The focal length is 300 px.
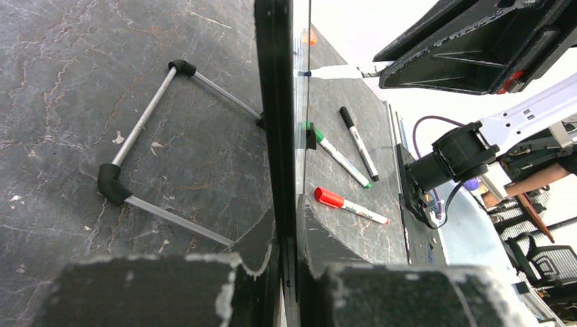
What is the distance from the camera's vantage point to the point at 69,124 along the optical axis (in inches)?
6.87

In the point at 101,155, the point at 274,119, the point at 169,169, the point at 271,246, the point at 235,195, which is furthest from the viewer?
the point at 235,195

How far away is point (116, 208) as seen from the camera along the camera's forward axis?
0.169 metres

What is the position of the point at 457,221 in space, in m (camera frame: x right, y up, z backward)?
(0.372, -0.128, -0.663)

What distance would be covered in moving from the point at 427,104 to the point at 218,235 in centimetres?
76.8

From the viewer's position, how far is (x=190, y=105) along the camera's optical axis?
0.256m

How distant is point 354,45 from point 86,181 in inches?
27.31

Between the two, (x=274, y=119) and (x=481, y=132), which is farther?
(x=481, y=132)

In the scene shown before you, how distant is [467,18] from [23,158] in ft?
0.854

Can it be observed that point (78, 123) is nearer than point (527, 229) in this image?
Yes

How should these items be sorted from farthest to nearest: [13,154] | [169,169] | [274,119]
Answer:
[169,169] > [13,154] > [274,119]

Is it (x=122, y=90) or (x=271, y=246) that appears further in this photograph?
(x=122, y=90)

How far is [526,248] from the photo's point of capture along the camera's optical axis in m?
2.577

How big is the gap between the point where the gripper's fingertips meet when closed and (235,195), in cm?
10.0

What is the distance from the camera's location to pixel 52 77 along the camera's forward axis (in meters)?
0.182

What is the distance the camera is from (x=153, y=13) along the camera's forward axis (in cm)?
28.5

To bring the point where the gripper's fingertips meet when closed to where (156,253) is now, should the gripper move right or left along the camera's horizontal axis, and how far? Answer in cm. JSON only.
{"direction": "left", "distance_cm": 7.8}

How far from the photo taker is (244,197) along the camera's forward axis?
24.6cm

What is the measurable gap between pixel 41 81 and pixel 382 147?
0.515 m

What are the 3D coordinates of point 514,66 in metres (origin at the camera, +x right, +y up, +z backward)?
(0.144, 0.064, -0.191)

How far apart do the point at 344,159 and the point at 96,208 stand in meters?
0.305

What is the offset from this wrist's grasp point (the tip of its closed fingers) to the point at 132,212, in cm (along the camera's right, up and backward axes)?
(-9.4, -1.0, -2.6)

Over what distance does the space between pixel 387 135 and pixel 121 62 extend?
541 millimetres

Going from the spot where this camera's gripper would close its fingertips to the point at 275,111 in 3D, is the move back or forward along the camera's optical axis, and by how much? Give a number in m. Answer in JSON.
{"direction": "back", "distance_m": 0.090}

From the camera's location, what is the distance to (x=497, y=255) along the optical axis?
0.781m

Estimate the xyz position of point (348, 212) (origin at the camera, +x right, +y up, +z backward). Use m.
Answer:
(0.065, -0.057, -0.354)

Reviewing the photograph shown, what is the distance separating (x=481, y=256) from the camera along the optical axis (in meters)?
0.658
